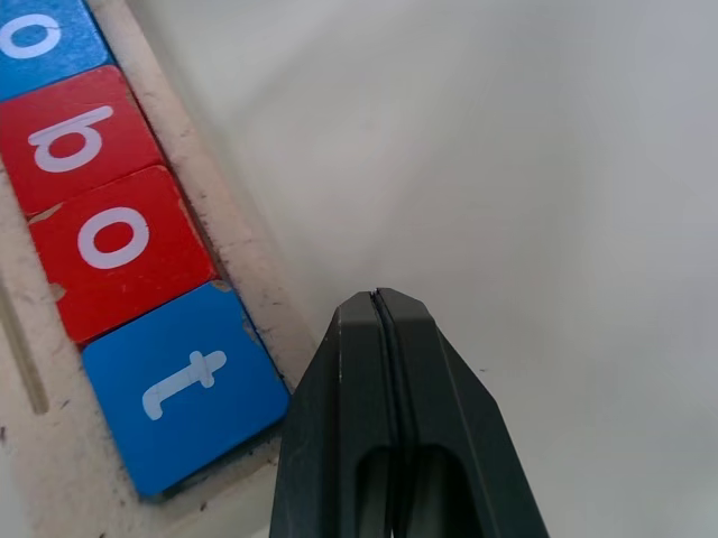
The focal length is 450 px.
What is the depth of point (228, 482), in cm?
8.0
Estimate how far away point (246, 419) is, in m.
0.082
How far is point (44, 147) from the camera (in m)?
0.101
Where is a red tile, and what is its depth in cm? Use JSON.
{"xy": [120, 249], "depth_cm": 9.2}
